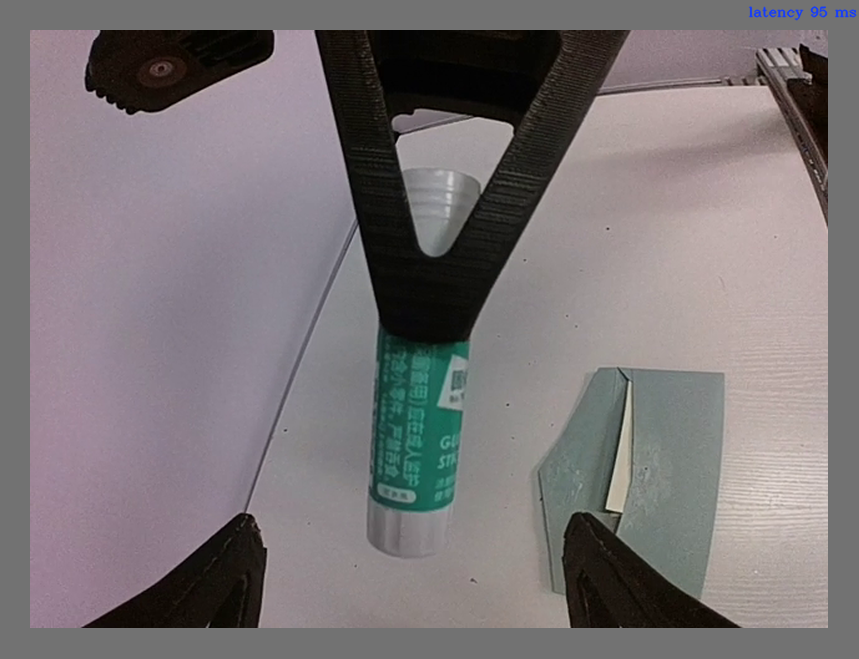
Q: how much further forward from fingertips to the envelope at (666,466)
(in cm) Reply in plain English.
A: The along-axis distance from the fingertips to the envelope at (666,466) works out to 17.1 centimetres.
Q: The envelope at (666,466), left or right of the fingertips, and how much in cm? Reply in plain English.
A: The horizontal offset in the image from the tool tip to the envelope at (666,466) is 22.1 centimetres to the right.
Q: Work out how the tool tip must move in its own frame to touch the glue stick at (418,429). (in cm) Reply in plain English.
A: The hand-frame displacement from the fingertips to the glue stick at (418,429) is 0.0 centimetres to the right, 3.4 centimetres up and 0.2 centimetres forward.
